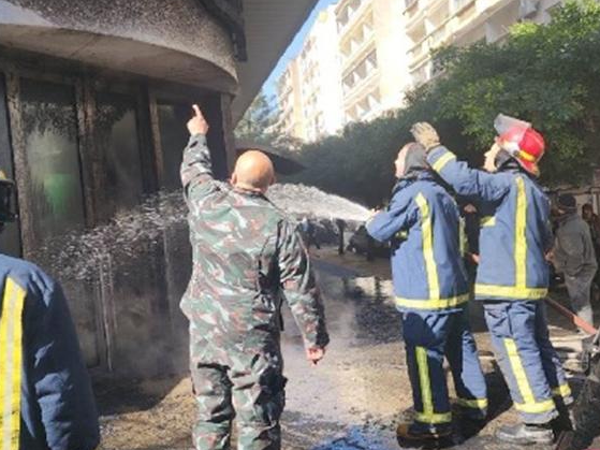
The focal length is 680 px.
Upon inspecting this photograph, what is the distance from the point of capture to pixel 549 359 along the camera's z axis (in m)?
4.20

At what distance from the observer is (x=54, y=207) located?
511cm

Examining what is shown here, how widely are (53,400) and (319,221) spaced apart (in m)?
17.9

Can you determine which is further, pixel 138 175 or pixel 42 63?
pixel 138 175

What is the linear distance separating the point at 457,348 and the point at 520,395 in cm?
46

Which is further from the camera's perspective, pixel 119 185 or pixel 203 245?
pixel 119 185

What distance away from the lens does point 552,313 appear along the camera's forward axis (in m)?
8.39

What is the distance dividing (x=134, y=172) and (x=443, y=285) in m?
3.29

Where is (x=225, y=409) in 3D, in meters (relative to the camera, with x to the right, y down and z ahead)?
(-0.34, 0.84, 3.08)

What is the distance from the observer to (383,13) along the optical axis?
17.8m

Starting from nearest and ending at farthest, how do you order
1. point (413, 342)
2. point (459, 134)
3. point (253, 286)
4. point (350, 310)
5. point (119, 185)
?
point (253, 286) < point (413, 342) < point (119, 185) < point (350, 310) < point (459, 134)

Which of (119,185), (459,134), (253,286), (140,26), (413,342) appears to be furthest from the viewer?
(459,134)

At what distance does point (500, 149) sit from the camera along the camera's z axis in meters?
4.04

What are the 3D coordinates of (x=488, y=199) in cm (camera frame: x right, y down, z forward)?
(106, -14, 382)

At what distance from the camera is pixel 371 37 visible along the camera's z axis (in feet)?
66.0

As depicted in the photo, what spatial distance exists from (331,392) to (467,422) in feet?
3.79

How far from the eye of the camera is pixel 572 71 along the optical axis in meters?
8.00

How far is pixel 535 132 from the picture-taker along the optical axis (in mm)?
4038

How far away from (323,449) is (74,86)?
3.37 metres

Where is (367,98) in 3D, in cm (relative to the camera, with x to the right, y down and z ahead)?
(215, -403, 2163)

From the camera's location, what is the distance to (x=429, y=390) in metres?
3.79

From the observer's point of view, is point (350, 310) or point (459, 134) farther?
point (459, 134)

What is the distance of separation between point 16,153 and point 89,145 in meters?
0.79
